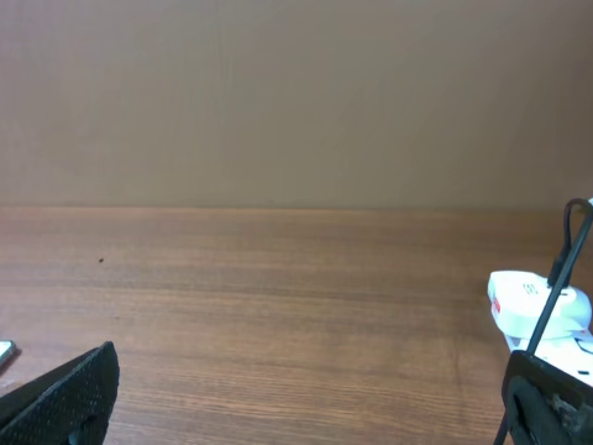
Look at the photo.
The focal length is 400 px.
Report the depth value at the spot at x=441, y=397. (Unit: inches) The camera sees the spot at x=441, y=397 at a depth of 11.9in.
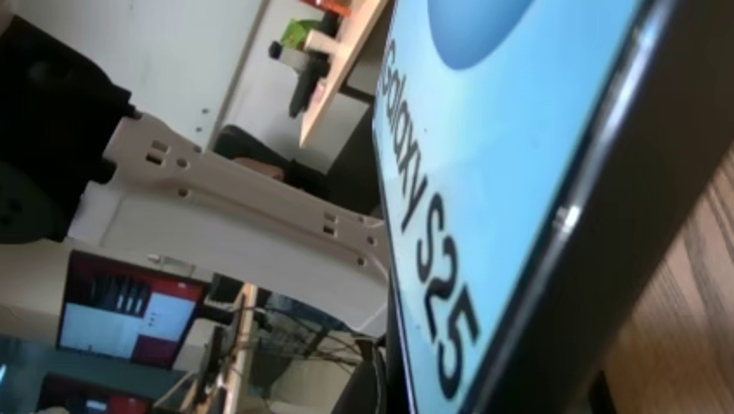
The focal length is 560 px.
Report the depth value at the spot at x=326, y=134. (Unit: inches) The camera sees the spot at x=326, y=134 at a depth of 119.7in.
